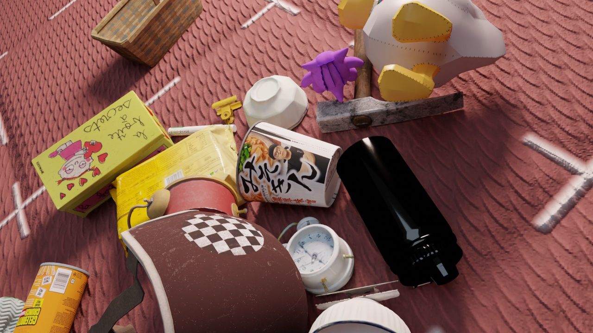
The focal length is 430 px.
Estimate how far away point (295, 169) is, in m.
0.550
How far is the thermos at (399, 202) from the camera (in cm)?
52.6
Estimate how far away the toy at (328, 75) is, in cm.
64.5
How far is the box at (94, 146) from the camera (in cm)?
77.6
